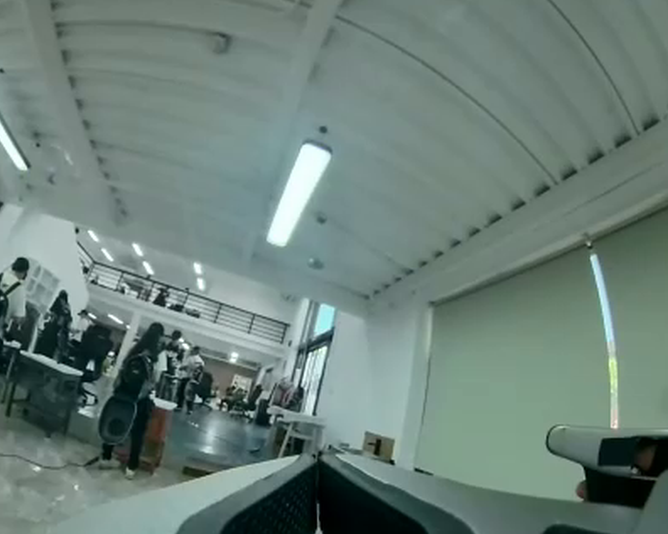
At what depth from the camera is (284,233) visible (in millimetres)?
2280

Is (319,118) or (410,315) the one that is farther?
(410,315)

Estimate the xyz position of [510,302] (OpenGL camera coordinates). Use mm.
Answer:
(1572, -247, -2062)

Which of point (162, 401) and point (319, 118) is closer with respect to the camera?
point (319, 118)

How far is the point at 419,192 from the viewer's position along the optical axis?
208.9 cm

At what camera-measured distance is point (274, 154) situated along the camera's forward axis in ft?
6.428

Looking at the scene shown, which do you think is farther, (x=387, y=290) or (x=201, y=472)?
(x=387, y=290)

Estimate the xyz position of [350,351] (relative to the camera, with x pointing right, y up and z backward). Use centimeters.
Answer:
(27.0, -131.9, -388.0)

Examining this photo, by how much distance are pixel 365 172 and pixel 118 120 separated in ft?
6.933

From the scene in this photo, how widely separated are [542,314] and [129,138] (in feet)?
12.370

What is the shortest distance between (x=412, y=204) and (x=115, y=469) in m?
3.694

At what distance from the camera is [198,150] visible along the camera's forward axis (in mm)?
2004

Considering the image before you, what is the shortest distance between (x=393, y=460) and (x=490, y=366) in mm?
1277

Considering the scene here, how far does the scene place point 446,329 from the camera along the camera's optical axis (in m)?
2.606

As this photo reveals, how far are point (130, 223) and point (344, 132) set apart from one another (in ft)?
9.802

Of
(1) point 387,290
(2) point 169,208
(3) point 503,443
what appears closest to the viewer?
(3) point 503,443

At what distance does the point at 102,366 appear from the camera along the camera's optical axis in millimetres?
2626

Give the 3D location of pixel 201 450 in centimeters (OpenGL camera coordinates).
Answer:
(-158.8, -214.4, -228.6)

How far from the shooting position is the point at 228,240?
3.138m

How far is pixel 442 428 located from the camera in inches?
79.11

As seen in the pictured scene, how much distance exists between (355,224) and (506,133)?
1491 mm

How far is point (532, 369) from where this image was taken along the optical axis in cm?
160.6

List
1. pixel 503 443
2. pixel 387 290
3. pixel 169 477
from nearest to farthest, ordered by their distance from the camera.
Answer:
pixel 503 443, pixel 169 477, pixel 387 290
